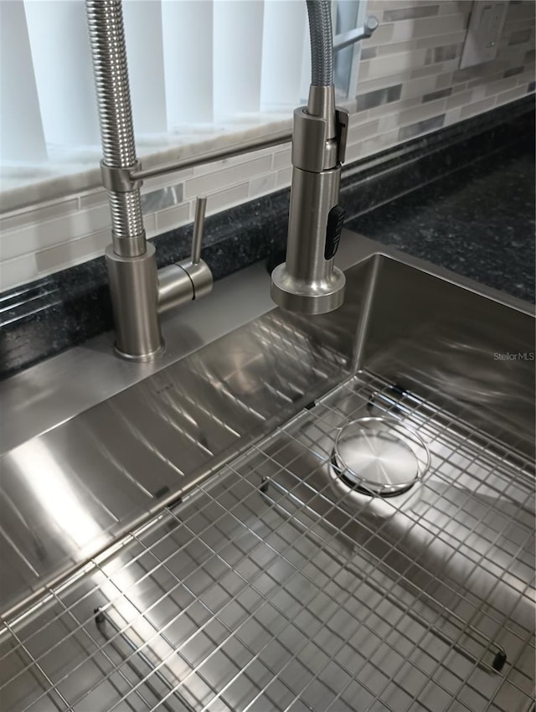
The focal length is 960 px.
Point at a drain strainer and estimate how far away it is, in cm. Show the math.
Position in the image: (379, 456)
Edge pixels: (333, 450), (429, 464)
Size in pixels = √((429 − 333)² + (464 − 450)²) = 97 px
True size ≈ 11.2 cm
Distance = focal length × true size ÷ size in pixels = 960 × 11.2 ÷ 97 = 110.8 cm
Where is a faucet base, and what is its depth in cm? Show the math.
Position in the image: (135, 304)
Edge pixels: (131, 257), (141, 361)
Size in pixels = √((141 − 131)² + (361 − 257)²) = 104 px
True size ≈ 10.4 cm
Distance = focal length × true size ÷ size in pixels = 960 × 10.4 ÷ 104 = 96.0 cm
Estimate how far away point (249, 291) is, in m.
1.091
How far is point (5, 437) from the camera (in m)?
0.893
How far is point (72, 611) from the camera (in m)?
0.951
